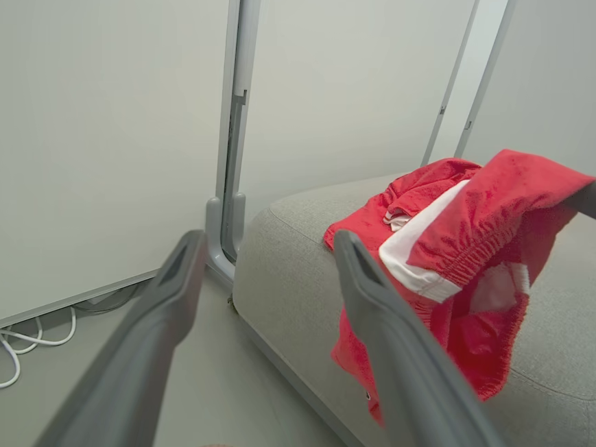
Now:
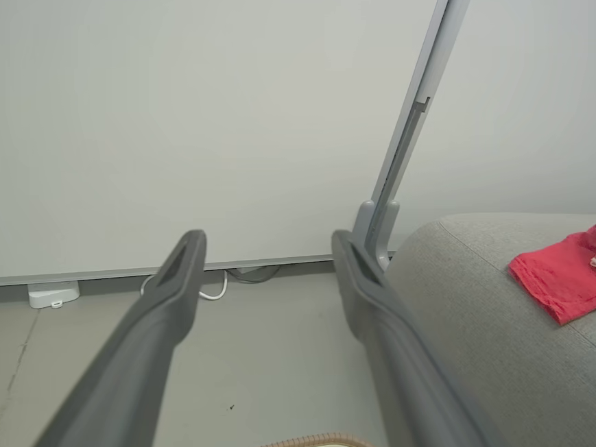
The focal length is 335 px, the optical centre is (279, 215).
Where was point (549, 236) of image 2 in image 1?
[357, 202]
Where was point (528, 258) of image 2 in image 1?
[336, 227]
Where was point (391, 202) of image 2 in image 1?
[237, 194]
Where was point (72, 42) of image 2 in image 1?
out of view
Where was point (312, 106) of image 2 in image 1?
[121, 112]
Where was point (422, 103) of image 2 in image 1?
[240, 96]
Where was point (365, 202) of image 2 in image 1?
[211, 199]
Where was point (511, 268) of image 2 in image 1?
[324, 239]
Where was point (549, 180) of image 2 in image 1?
[370, 148]
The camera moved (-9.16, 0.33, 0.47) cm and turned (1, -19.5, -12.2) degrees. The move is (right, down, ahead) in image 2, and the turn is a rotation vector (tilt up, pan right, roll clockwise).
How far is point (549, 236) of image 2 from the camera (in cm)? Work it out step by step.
In image 1: (357, 202)
Lens distortion: too large to triangulate
Depth by eye ≈ 51.3 cm
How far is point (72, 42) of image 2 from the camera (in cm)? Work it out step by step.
In image 1: out of view, so can't triangulate
Depth by eye ≈ 48.6 cm
